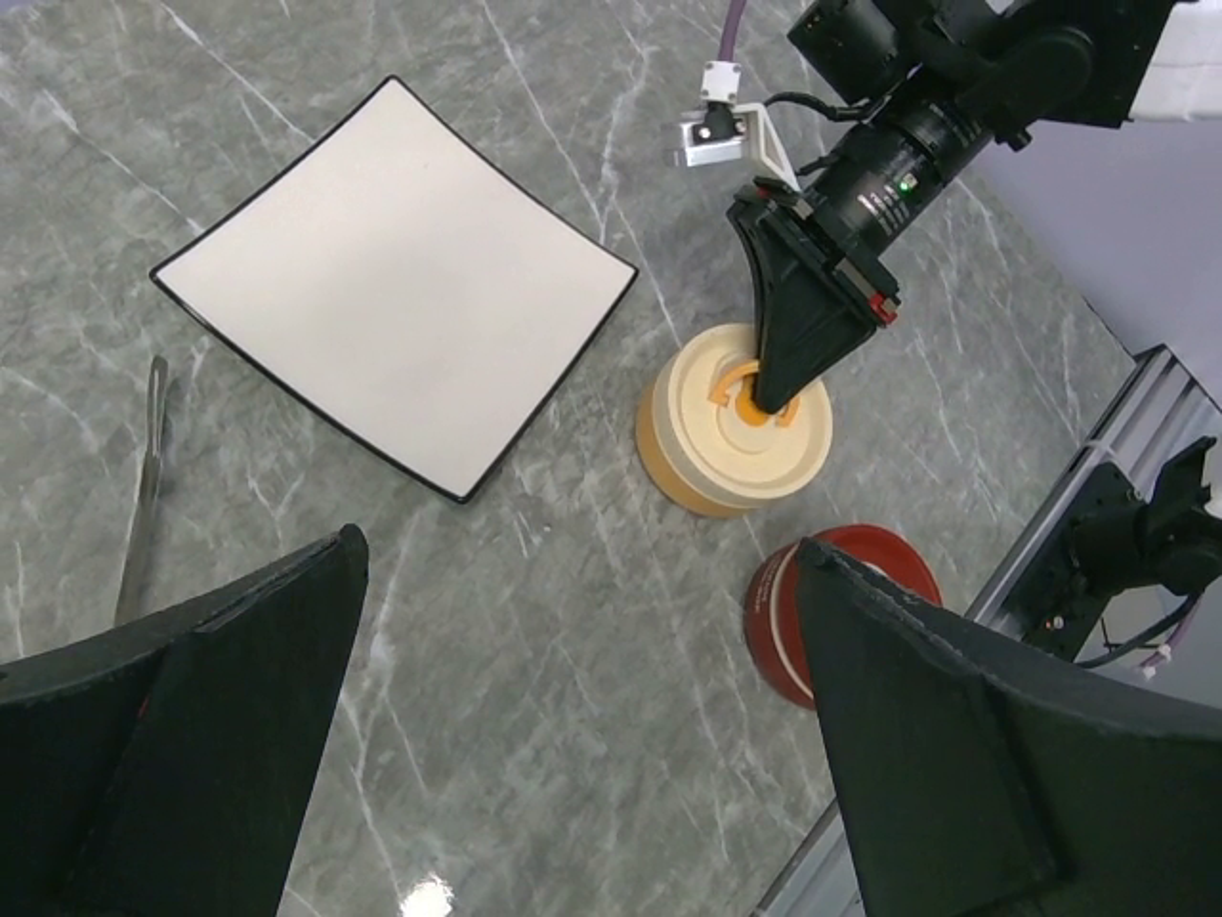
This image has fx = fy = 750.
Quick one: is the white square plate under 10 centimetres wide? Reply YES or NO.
NO

